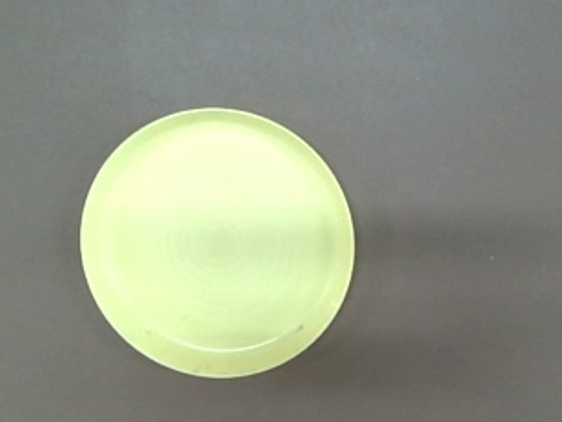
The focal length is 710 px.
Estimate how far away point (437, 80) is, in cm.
46.5
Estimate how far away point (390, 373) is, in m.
0.51
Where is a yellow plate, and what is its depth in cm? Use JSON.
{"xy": [217, 222], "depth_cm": 48.4}
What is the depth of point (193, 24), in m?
0.46
